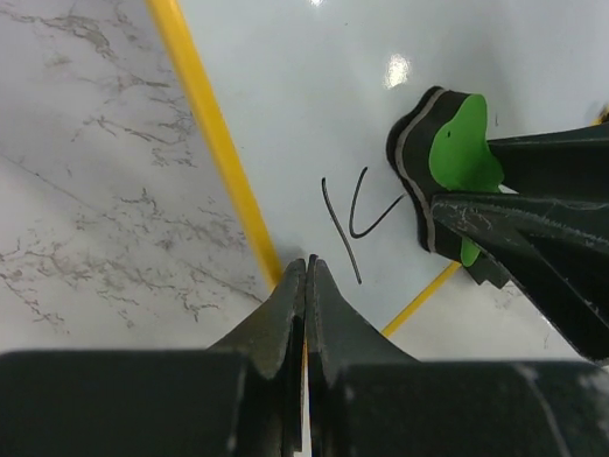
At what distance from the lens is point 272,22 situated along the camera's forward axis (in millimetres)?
120

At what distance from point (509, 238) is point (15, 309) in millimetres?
190

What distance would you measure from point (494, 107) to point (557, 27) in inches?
2.39

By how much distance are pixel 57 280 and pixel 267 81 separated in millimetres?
127

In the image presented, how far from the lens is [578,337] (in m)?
0.16

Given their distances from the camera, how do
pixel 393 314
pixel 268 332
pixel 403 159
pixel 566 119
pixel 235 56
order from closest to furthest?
pixel 268 332
pixel 235 56
pixel 403 159
pixel 393 314
pixel 566 119

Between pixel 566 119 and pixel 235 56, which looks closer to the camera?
pixel 235 56

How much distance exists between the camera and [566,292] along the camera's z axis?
16.0 centimetres

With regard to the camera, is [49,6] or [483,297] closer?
[49,6]

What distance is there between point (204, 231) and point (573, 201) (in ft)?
0.49

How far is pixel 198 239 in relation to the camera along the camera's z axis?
213mm

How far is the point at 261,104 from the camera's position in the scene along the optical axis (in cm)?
12.6

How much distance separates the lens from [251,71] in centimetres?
12.1

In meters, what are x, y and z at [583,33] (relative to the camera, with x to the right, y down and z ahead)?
(0.150, -0.105, 0.238)

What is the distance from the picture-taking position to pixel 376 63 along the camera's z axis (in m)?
0.15

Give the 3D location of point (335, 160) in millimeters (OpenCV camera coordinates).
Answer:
(10, -23, 151)

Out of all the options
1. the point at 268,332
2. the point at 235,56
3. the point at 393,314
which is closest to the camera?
the point at 268,332

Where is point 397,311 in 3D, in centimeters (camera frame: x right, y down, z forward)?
(4.1, 3.7, 20.3)

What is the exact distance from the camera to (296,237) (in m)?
0.15

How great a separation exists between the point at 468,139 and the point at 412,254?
5.6 cm

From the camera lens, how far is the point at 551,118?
9.53 inches

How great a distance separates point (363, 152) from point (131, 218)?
110mm

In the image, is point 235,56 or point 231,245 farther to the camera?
point 231,245
